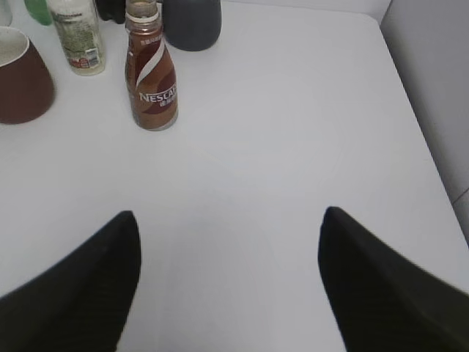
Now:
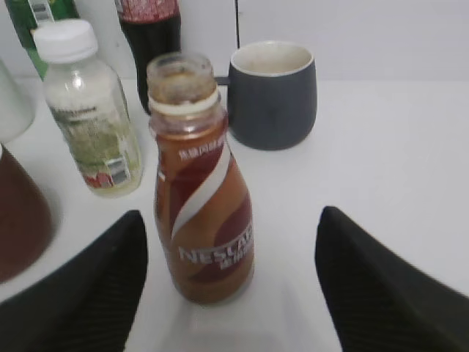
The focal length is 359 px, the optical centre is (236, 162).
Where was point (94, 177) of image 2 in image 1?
[77, 60]
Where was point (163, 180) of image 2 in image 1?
[131, 56]
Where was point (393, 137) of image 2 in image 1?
[269, 47]
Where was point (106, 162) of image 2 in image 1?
[86, 50]
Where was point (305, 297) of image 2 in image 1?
[204, 127]
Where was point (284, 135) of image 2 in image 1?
[200, 41]
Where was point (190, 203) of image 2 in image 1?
[145, 68]
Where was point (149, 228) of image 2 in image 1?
[115, 94]
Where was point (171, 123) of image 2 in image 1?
[136, 26]
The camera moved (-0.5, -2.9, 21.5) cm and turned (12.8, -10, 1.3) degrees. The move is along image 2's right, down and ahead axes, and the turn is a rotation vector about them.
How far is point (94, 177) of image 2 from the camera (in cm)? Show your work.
Match in image 1: (77, 60)
Lens distortion: small
Without the rotation = (77, 60) rotated by (-12.8, 10, -1.3) degrees = (150, 149)
Disparity in x = 150 - 94 = 56 px
Pixels from centre = 150 - 236 = -86 px
Depth = (focal length × move right - pixels from centre × move ahead) / disparity = (359 × (-0.5) - (-86) × 21.5) / 56 = (-179.5 - (-1849)) / 56 = 1669.5 / 56 = 29.8 cm
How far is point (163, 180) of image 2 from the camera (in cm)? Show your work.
Match in image 1: (131, 56)
Lens distortion: small
Without the rotation = (131, 56) rotated by (-12.8, 10, -1.3) degrees = (198, 143)
Disparity in y = 143 - 180 = -37 px
Pixels from centre = 143 - 162 = -19 px
Depth = (focal length × move down - pixels from centre × move ahead) / disparity = (359 × (-2.9) - (-19) × 21.5) / (-37) = (-1041.1 - (-408.5)) / (-37) = -632.6 / (-37) = 17.1 cm
